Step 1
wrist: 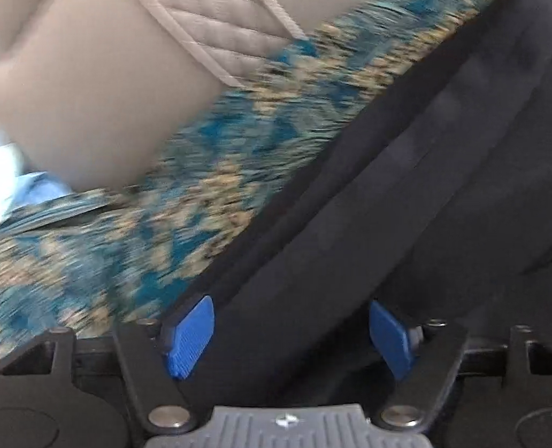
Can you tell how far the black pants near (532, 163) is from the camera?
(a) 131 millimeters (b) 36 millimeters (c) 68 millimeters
(a)
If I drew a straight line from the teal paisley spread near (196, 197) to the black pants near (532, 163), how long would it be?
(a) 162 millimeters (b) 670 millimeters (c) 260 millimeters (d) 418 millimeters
(c)
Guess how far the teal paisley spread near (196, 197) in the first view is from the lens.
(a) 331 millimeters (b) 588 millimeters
(a)
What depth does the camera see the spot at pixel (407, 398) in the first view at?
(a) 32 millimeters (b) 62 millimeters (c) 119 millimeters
(b)
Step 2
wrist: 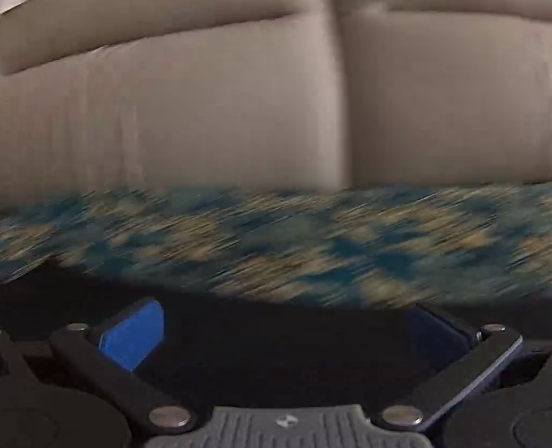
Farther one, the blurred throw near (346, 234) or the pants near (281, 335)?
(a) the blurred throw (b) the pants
(a)
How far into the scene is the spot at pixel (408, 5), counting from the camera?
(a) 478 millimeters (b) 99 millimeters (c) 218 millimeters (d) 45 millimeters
(a)
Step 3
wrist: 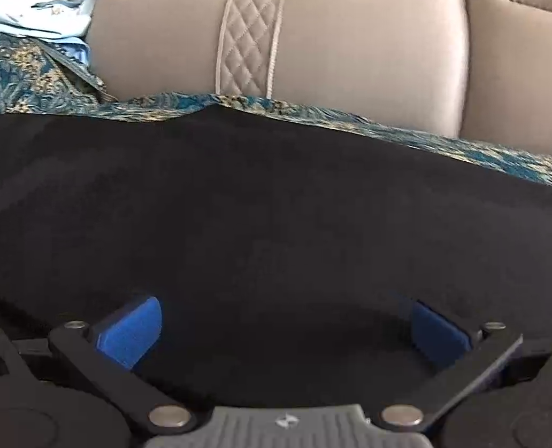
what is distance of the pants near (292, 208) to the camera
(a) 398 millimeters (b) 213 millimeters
(b)
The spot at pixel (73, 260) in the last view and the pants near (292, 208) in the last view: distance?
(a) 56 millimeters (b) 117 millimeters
(b)
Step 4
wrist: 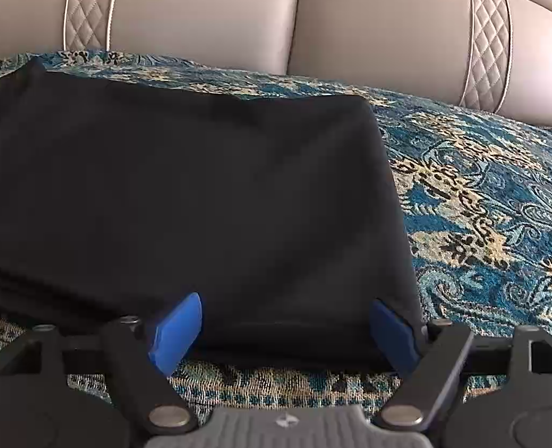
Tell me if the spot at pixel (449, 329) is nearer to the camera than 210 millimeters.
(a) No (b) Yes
(b)
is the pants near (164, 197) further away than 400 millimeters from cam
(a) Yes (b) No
(b)
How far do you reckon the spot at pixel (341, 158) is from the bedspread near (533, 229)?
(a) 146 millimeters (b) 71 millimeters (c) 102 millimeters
(a)
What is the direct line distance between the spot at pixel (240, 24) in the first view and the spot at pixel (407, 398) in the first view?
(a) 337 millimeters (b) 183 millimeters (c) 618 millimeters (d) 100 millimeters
(a)
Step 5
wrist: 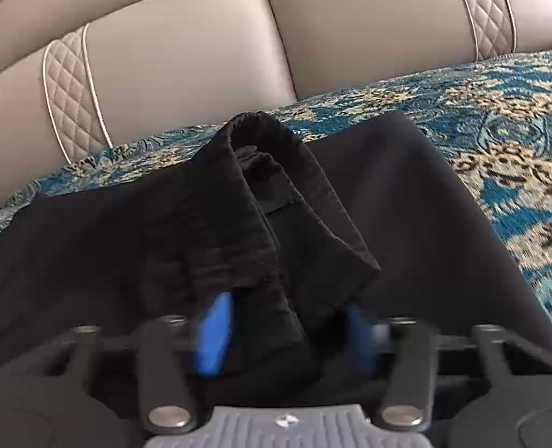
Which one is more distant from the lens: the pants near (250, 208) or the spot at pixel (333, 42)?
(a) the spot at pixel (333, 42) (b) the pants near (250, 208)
(a)
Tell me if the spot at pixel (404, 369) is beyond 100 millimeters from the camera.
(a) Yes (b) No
(b)
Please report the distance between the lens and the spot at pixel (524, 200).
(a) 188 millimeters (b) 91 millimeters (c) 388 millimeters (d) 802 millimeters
(a)
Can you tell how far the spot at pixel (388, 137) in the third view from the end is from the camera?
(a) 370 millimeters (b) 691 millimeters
(a)
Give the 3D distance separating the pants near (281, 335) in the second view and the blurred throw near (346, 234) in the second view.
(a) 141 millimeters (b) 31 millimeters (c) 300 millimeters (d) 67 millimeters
(a)
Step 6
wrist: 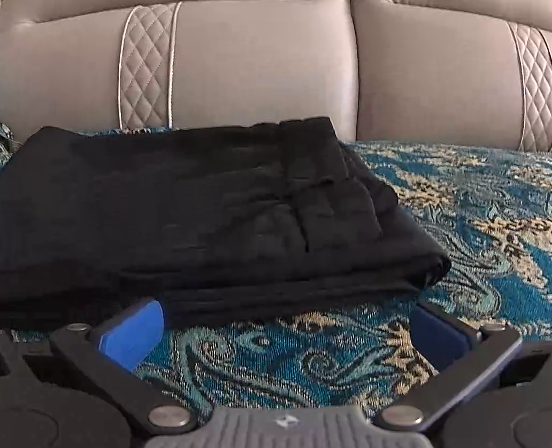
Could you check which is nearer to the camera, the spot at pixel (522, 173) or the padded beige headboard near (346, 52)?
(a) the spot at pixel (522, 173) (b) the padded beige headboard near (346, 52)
(a)
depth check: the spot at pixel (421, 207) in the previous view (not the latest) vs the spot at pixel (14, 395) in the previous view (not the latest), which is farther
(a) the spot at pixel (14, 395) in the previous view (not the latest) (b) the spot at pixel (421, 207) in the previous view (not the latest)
(b)
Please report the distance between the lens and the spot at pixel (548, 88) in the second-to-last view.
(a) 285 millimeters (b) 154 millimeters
(a)
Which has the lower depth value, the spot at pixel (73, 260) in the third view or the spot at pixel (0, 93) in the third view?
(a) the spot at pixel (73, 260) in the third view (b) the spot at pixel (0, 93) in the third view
(a)
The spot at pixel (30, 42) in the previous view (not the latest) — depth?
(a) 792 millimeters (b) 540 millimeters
(b)
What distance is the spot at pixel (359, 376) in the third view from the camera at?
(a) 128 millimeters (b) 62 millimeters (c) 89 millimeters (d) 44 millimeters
(a)
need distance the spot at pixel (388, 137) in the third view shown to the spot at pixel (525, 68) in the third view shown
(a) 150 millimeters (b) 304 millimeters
(b)
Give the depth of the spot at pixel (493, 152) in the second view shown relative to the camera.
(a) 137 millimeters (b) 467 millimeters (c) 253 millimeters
(b)
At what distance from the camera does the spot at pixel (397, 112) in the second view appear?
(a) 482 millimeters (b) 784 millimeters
(a)
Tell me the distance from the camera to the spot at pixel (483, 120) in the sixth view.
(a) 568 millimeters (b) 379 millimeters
(a)
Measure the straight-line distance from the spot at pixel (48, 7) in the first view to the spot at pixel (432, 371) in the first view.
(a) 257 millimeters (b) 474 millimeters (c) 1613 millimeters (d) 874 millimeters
(b)
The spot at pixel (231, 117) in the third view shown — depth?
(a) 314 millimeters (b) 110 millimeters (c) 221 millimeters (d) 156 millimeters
(a)
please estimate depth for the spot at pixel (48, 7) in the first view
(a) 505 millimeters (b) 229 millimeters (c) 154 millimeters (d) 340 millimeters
(d)
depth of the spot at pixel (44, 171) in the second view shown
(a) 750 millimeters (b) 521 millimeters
(b)
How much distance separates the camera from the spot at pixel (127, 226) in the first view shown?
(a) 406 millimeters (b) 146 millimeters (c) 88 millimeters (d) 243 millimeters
(a)
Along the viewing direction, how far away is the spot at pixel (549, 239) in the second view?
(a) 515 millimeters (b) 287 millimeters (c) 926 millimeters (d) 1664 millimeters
(b)
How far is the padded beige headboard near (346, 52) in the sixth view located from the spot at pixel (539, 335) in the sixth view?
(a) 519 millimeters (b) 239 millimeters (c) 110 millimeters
(a)
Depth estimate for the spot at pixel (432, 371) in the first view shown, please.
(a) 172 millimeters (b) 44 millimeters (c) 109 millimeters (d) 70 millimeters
(d)
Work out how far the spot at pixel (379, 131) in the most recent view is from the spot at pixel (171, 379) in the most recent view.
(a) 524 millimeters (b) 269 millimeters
(a)
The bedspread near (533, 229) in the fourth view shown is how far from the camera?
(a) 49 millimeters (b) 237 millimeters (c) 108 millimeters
(b)
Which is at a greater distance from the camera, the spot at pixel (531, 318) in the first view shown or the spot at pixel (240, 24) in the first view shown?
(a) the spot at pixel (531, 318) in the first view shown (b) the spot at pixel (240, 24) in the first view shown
(b)
